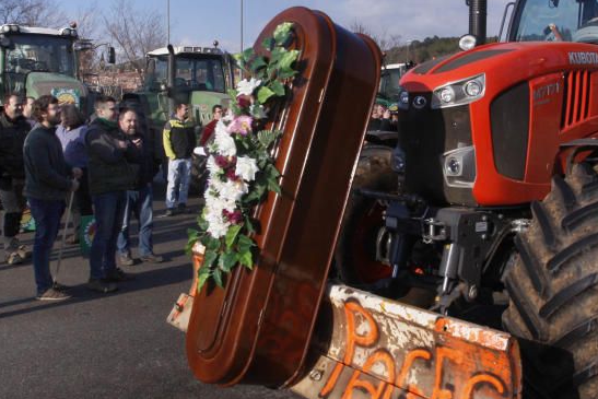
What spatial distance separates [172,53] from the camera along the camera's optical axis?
14568 mm

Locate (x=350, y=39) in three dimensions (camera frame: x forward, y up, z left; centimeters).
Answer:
(332, 79, -25)

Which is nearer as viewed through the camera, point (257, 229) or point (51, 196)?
point (257, 229)

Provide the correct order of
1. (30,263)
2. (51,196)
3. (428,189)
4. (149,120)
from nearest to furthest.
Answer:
(428,189) < (51,196) < (30,263) < (149,120)

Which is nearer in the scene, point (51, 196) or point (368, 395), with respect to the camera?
point (368, 395)

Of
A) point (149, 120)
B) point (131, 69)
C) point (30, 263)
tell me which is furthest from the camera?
point (131, 69)

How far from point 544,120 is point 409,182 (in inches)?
31.9

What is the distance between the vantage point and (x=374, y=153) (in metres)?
4.58

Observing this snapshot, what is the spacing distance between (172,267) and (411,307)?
473cm

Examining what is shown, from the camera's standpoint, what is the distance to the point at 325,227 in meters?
3.32

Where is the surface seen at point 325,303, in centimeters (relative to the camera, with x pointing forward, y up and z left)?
(344, -50, -13)

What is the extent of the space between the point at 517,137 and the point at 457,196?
44 centimetres

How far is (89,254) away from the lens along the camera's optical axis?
6604 millimetres

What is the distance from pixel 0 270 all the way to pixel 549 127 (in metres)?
5.83

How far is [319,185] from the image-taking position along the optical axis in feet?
10.7

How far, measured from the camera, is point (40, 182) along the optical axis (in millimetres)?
6083

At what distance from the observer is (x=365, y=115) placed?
10.9 feet

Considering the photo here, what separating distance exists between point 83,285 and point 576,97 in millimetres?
4776

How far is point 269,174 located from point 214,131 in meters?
0.39

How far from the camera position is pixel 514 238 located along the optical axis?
3558 millimetres

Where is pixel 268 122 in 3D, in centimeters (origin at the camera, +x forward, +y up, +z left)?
(326, 37, 14)

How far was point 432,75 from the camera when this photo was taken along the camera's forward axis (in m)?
3.73

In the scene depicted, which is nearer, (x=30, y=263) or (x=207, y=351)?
(x=207, y=351)
